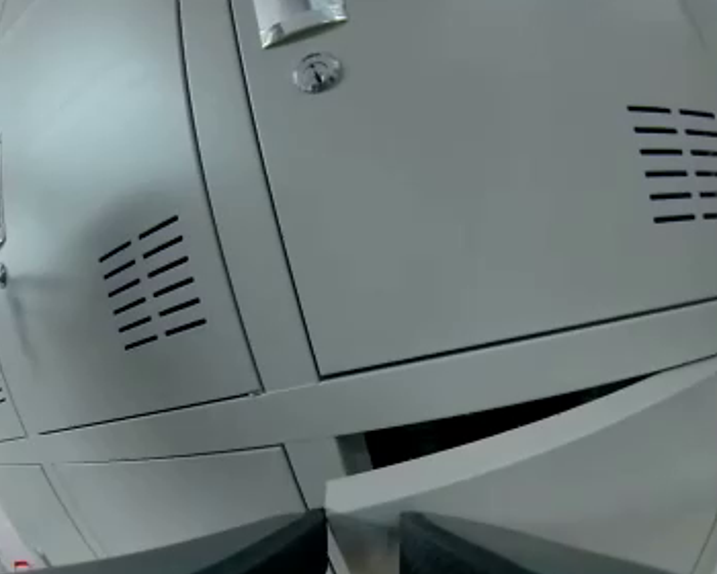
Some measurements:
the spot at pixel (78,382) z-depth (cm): 17.3
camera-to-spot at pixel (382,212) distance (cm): 14.0
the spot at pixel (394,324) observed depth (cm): 14.1
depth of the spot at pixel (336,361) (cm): 14.5
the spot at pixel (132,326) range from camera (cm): 16.2
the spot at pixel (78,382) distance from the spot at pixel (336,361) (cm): 19.7
